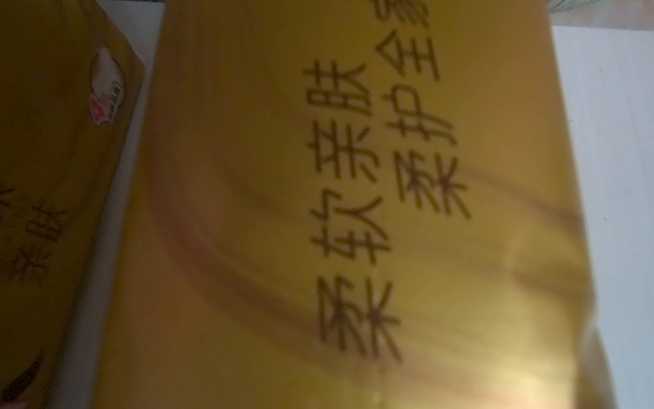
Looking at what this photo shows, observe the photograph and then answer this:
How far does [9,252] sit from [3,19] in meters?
0.058

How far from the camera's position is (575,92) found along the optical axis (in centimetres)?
14.2

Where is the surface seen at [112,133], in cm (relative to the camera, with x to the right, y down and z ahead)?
(-8.0, -2.5, 13.9)

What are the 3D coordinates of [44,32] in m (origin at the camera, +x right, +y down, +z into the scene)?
(-0.083, -0.048, 0.110)

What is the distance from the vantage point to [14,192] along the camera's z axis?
10.4cm

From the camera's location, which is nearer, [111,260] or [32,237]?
[32,237]

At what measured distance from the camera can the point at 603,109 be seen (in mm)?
139

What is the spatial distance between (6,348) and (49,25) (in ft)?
0.288

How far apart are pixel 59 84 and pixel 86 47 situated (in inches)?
0.69

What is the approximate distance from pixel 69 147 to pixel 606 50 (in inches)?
8.72

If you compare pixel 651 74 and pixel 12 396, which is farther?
pixel 651 74

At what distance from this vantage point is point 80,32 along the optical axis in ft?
0.400

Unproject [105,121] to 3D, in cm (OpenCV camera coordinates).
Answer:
(-8.1, -2.9, 13.5)

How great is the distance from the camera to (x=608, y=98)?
14.0cm

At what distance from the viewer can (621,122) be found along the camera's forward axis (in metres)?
0.136

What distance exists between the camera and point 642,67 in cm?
14.4

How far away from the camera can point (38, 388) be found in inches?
4.46

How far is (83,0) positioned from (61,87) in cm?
3.0

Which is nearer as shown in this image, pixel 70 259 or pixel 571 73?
pixel 70 259

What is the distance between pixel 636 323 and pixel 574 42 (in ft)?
0.388

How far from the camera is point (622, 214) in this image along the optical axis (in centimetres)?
12.4
